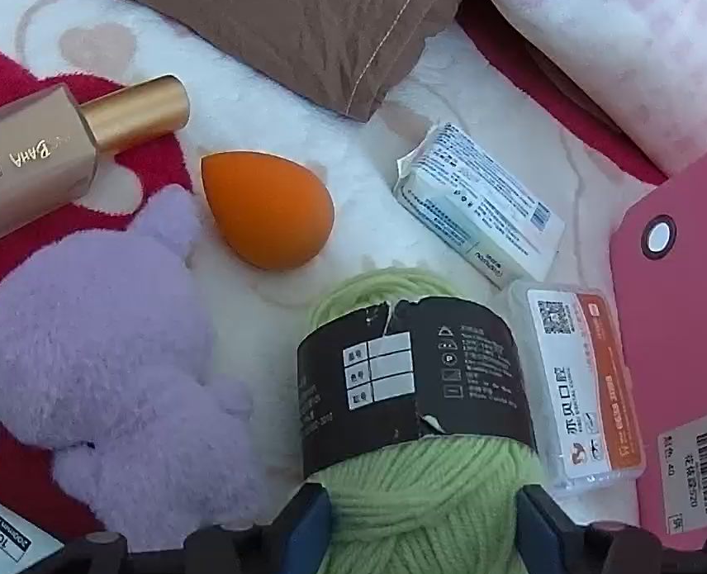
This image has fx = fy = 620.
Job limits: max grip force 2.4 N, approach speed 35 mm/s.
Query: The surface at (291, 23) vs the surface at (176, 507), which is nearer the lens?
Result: The surface at (176, 507).
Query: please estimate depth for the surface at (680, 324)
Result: 267 millimeters.
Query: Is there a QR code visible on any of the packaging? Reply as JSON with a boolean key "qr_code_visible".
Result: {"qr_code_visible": true}
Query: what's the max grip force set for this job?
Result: 2.4 N
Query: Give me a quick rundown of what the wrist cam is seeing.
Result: The camera looks down at assorted small items on a soft, patterned white and red fabric. There's yarn with a black paper band near the gripper, a fuzzy purple plush on the left, and an orange teardrop-shaped sponge above them. A bottle with a gold cap, a small white-and-blue packet, a clear plastic case with a printed label and a pink item are also around.
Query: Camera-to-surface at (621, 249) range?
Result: 320 millimeters.
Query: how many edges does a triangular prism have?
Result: 9 edges
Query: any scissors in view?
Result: No, none visible.
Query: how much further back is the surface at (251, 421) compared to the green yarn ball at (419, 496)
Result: 60 millimeters.
